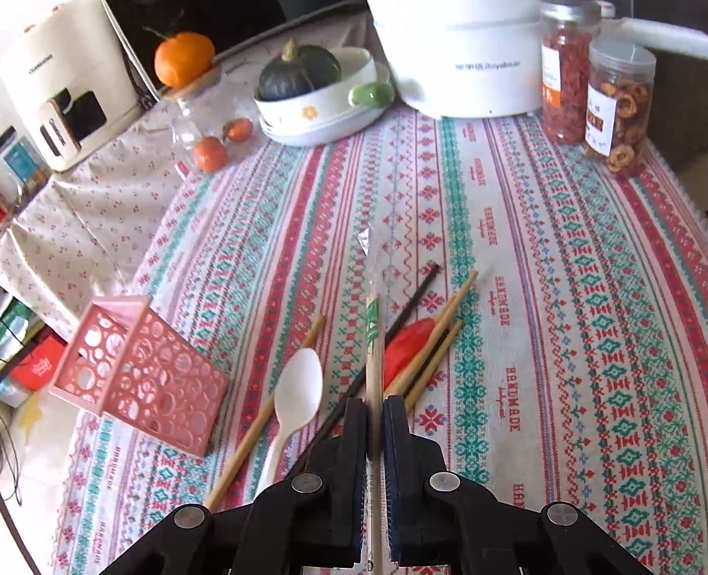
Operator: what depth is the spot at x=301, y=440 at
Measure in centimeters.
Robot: Somewhere near 22.6 centimeters.
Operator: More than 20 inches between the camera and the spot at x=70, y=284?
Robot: Yes.
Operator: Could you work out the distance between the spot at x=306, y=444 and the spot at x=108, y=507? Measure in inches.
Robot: Roughly 7.9 inches in a straight line.
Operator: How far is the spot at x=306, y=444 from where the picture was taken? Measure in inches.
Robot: Around 8.8 inches.
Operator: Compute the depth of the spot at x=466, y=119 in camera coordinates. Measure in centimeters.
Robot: The depth is 38.6 centimeters.
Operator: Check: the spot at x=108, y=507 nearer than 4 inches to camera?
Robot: No.
